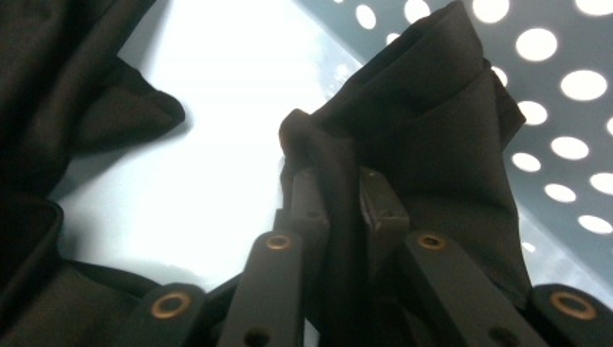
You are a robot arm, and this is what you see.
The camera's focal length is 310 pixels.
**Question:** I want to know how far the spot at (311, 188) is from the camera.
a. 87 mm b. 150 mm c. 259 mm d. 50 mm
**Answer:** a

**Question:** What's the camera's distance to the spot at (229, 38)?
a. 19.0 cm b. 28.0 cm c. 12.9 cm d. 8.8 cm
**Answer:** c

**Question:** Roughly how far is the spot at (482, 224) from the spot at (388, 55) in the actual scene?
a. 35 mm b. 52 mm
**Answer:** b

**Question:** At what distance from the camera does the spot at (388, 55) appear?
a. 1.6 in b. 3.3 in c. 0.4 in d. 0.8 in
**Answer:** b

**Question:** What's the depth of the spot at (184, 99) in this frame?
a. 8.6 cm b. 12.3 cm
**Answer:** b

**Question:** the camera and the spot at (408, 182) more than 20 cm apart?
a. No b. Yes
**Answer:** a

